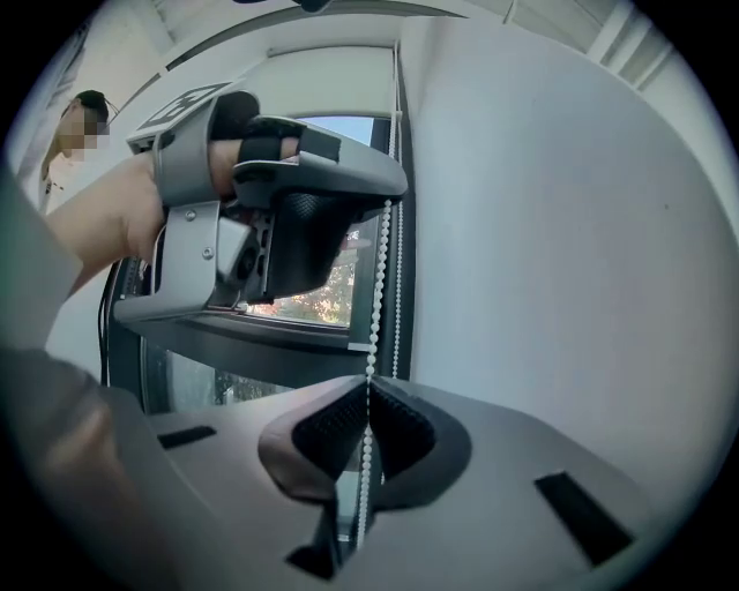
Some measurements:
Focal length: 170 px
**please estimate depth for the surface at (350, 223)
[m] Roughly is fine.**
0.12 metres.

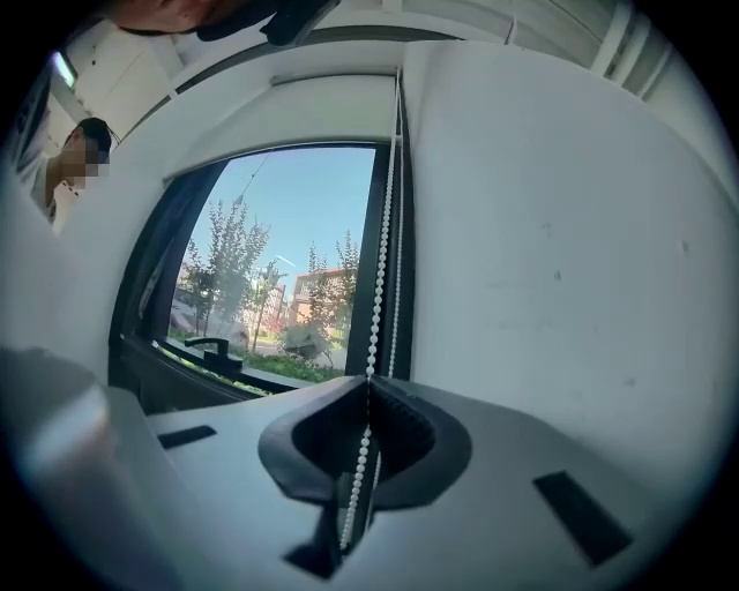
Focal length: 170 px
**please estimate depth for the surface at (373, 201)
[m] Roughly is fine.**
0.31 metres.

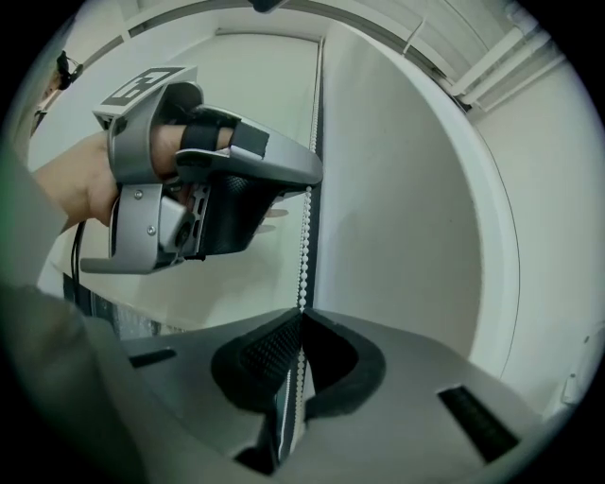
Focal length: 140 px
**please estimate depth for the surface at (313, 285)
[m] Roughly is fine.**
0.24 metres.

